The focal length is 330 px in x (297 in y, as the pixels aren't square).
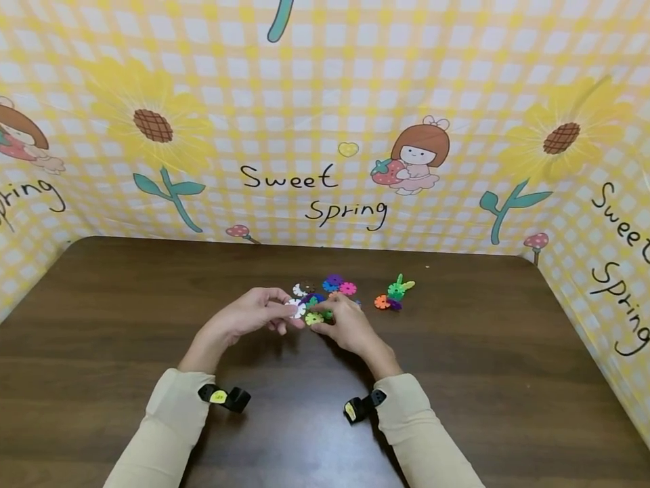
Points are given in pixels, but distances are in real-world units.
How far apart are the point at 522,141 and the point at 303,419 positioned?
0.57 meters

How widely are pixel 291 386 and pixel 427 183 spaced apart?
43.2cm

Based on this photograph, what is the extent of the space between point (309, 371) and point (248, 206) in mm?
336

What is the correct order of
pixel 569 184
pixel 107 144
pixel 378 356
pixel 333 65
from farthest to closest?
pixel 569 184 → pixel 107 144 → pixel 378 356 → pixel 333 65

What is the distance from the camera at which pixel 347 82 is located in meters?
0.44

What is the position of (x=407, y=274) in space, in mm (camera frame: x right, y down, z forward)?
(173, 71, 689)

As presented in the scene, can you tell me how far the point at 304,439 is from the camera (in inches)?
17.49

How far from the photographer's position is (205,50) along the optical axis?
39.4 cm

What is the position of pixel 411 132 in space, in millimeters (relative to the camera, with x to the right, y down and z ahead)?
(134, -192, 512)

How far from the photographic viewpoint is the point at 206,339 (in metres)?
0.41

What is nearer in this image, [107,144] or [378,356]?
[378,356]

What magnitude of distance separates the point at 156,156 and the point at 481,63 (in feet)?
1.65

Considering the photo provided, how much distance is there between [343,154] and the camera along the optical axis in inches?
20.59

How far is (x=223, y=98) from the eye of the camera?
1.443 ft

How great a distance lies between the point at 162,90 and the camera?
44.0 cm

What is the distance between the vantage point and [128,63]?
41.8 cm

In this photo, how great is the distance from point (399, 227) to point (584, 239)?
32.6 centimetres

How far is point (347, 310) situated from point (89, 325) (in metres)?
0.45

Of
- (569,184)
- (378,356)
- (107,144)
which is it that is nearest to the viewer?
(378,356)

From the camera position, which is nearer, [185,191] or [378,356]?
[378,356]

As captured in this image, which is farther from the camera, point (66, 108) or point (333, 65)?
point (66, 108)

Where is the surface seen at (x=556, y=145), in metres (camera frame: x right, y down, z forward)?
(0.372, -0.176, 0.527)

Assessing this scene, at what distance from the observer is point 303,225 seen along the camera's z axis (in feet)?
2.19
